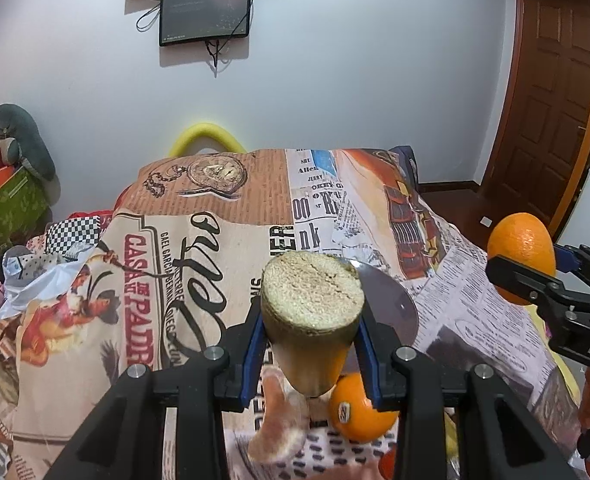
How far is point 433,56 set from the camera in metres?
1.154

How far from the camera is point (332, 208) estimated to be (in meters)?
0.483

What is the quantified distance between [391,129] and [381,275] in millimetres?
1351

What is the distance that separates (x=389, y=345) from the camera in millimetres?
79

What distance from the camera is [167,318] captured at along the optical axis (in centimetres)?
28.0

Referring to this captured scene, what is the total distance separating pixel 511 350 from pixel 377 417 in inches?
9.41

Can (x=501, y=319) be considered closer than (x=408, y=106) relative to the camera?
Yes

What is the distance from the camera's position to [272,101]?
1.160m

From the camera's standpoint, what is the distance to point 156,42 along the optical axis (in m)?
0.811

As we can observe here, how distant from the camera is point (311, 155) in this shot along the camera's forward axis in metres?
0.607

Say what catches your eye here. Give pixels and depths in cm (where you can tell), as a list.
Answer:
- wooden door [548,99]
- newspaper-print cloth [207,259]: 36.4 cm
- dark round plate [391,307]: 31.5 cm

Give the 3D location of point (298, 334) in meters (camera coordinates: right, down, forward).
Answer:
(0.001, 0.029, 0.079)

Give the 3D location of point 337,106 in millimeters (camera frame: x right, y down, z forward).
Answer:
(216, -696, 1255)

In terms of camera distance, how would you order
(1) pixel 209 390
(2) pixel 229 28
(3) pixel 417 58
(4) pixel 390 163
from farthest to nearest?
(3) pixel 417 58, (2) pixel 229 28, (4) pixel 390 163, (1) pixel 209 390

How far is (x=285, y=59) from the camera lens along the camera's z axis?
1039 millimetres

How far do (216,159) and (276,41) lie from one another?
2.750ft

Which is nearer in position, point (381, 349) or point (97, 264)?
point (381, 349)

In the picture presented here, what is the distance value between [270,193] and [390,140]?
1247 mm
